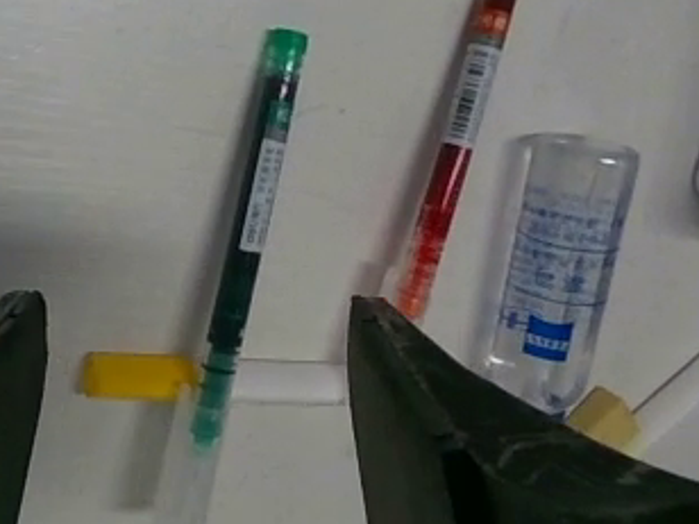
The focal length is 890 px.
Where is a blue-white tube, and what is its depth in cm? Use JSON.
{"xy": [559, 271], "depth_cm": 27.6}
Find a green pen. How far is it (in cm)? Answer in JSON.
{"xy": [248, 232], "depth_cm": 23.5}
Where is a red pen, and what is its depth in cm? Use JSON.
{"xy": [452, 139], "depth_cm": 25.8}
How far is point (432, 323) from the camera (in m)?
0.293
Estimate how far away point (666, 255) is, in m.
0.336
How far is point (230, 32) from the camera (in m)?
0.231
